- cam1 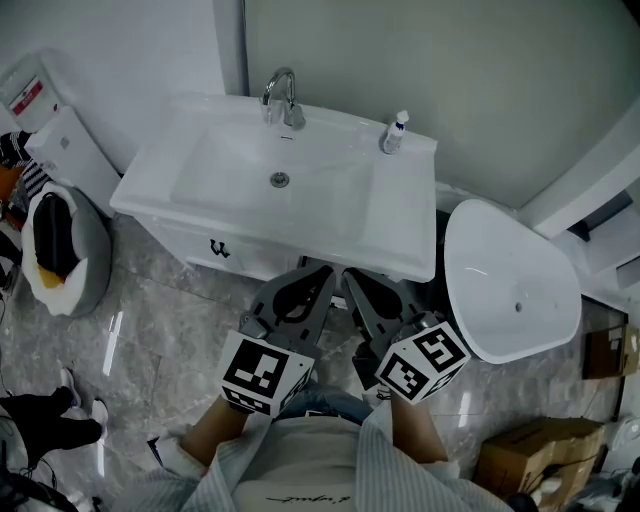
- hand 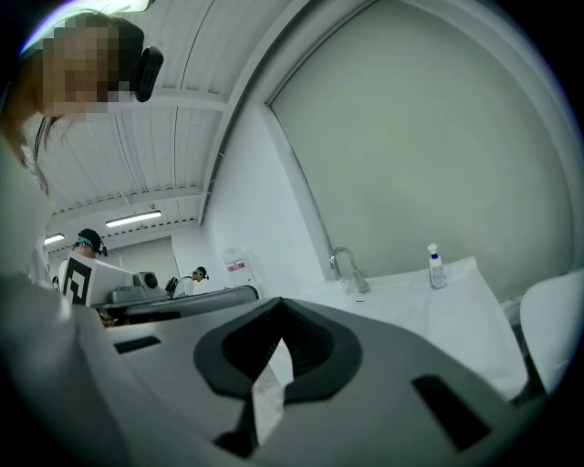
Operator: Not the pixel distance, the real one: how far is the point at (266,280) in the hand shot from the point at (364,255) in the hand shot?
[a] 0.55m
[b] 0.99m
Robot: b
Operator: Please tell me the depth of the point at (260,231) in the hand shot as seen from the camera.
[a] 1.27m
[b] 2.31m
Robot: a
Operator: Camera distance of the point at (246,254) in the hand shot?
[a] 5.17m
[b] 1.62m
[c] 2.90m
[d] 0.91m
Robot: b
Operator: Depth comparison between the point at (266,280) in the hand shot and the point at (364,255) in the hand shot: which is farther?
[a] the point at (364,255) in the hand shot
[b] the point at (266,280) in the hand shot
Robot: b
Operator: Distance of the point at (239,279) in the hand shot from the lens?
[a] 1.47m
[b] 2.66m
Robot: a
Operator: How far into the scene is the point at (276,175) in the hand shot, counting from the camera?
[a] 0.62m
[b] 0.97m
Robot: b
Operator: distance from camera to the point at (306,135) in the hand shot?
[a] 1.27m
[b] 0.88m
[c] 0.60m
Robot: b
